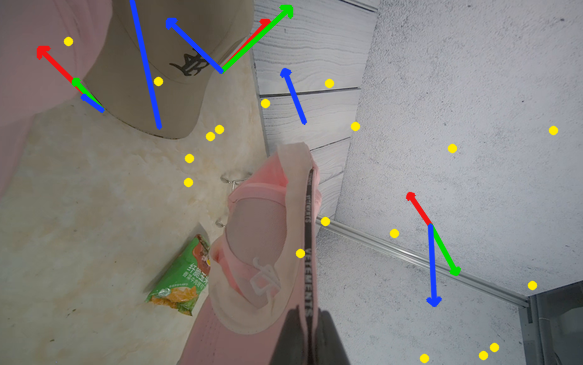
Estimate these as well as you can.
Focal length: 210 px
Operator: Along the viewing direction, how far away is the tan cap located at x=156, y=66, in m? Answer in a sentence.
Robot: The z-distance from the camera to the tan cap located at x=156, y=66 is 0.265 m.
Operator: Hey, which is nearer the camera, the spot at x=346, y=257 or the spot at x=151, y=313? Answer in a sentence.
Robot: Weighing the spot at x=346, y=257 against the spot at x=151, y=313 for camera distance, the nearer is the spot at x=151, y=313.
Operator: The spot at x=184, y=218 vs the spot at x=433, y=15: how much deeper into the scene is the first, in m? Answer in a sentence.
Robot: The camera's distance to the spot at x=184, y=218 is greater than its distance to the spot at x=433, y=15 by 0.097 m.
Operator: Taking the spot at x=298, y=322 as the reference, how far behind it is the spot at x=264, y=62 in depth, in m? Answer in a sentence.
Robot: The front-to-back separation from the spot at x=298, y=322 back to the spot at x=264, y=62 is 0.392 m.
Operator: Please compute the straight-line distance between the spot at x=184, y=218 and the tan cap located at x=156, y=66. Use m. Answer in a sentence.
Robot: The real-world distance between the spot at x=184, y=218 and the tan cap located at x=156, y=66 is approximately 0.269 m.
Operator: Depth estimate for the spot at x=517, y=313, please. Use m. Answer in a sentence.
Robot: Measured from the camera, the spot at x=517, y=313 is 0.646 m away.
